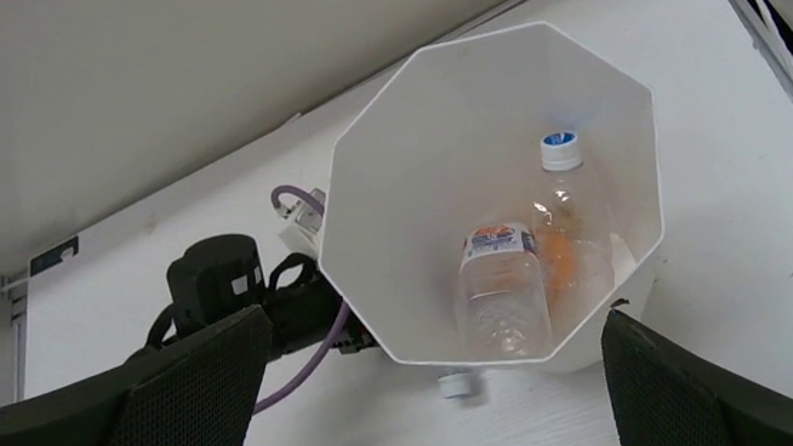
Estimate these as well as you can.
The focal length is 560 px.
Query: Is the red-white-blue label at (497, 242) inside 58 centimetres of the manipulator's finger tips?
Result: Yep.
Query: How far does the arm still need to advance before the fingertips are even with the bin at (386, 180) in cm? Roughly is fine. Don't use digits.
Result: Twenty-two centimetres.
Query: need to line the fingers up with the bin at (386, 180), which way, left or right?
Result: Left.
